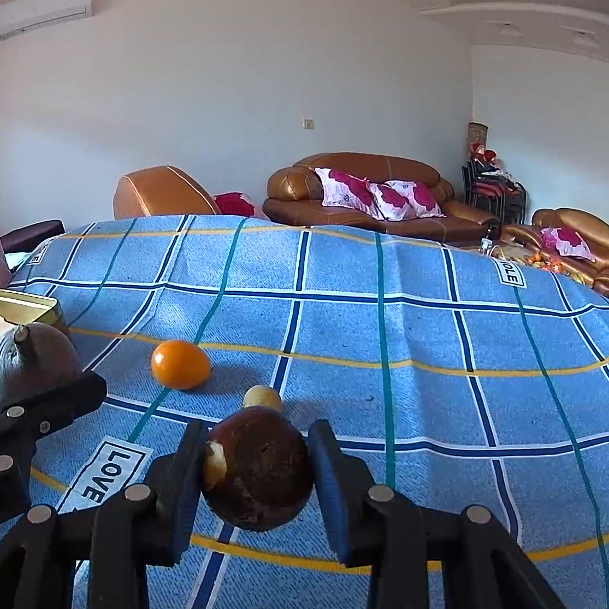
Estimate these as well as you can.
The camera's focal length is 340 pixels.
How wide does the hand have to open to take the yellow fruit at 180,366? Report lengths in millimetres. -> About 41 millimetres.
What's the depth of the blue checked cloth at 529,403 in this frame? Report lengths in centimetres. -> About 19.0 centimetres.
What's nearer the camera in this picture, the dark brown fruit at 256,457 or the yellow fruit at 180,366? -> The dark brown fruit.
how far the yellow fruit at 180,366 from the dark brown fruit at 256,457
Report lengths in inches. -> About 5.4 inches.
